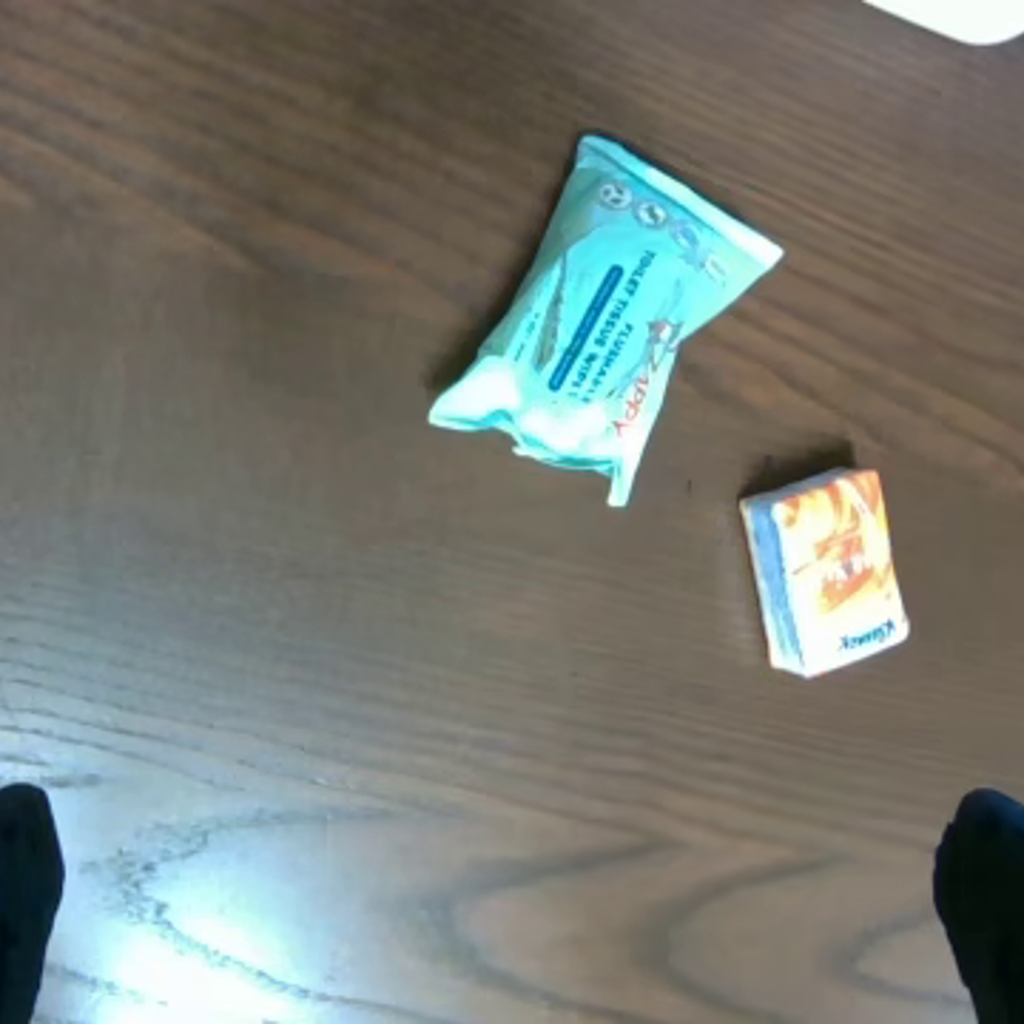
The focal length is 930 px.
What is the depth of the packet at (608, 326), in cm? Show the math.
Actual size ≈ 11.7 cm
Edge pixels: (535, 458), (685, 190)
Size in the image = √((685 − 535)² + (458 − 190)²) = 307 px
Distance = focal length × actual size / size in the image = 930 × 11.7 / 307 = 35.4 cm
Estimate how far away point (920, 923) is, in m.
0.424
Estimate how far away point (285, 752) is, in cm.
33.2
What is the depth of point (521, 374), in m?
0.315
